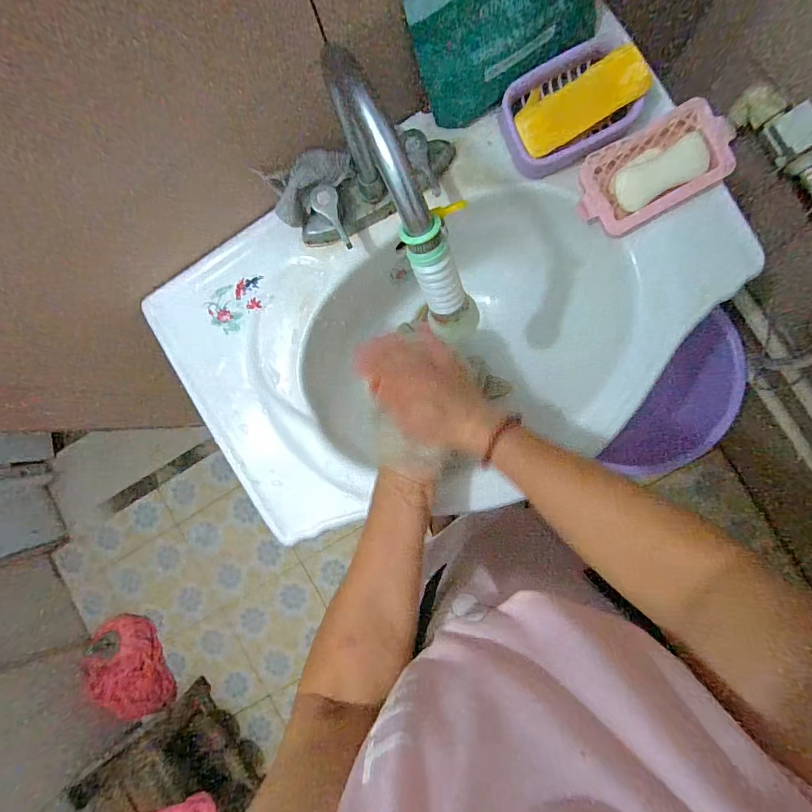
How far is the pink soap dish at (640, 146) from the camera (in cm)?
42.3
